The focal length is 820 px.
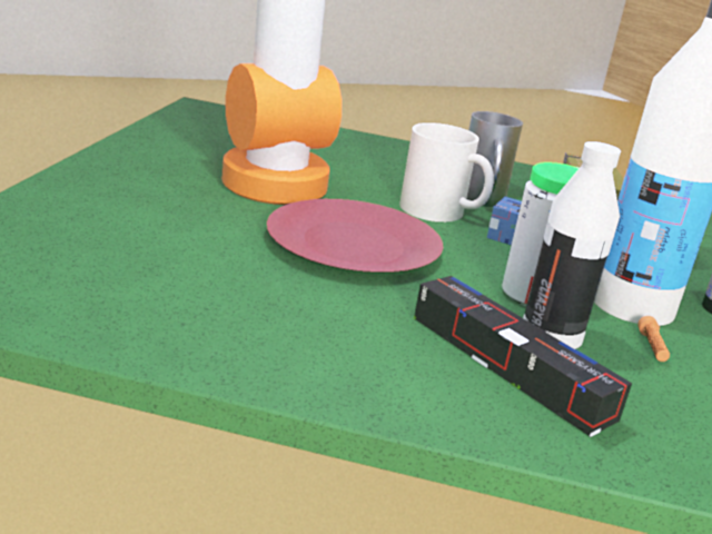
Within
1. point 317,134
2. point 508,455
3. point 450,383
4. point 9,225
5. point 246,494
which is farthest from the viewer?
point 246,494

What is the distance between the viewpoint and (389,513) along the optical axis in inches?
56.89

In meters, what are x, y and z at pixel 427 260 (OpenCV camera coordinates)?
(0.075, -0.006, 0.853)

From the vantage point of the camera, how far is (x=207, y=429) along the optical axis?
1.589m

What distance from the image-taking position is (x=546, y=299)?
738 millimetres

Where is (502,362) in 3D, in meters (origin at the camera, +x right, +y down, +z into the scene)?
(0.124, 0.080, 0.687)

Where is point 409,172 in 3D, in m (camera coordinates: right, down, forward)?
(0.066, -0.115, 1.002)

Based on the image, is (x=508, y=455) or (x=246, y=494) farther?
(x=246, y=494)

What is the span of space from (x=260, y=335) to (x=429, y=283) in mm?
164

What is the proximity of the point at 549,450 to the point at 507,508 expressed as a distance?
37.41 inches

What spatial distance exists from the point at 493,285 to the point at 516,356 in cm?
19.3

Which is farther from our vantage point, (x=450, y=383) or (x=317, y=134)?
(x=317, y=134)

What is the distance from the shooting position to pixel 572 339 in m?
0.749

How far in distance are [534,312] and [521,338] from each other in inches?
3.15

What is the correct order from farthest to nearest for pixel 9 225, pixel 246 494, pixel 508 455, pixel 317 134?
pixel 246 494 > pixel 317 134 > pixel 9 225 > pixel 508 455

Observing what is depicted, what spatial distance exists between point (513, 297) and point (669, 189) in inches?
7.11

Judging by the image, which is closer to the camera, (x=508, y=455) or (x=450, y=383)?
(x=508, y=455)

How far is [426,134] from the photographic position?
3.385ft

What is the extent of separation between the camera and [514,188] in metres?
1.163

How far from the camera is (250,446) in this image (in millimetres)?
1560

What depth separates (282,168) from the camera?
0.988 metres

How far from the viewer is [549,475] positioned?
581mm

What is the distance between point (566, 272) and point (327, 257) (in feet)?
0.818
